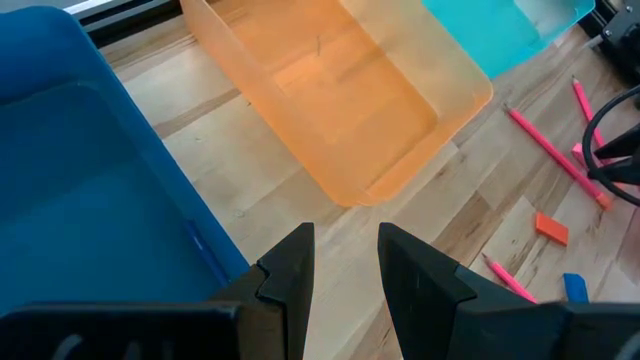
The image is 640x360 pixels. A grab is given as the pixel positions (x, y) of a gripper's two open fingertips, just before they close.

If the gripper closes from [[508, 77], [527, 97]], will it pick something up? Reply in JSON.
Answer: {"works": false, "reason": "finger_hits_object"}

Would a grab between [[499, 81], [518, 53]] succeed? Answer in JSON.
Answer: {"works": true}

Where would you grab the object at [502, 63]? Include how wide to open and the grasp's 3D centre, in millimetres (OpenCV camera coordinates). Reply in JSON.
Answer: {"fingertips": [[503, 53], [523, 72]], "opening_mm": 35, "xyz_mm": [239, -150, 400]}

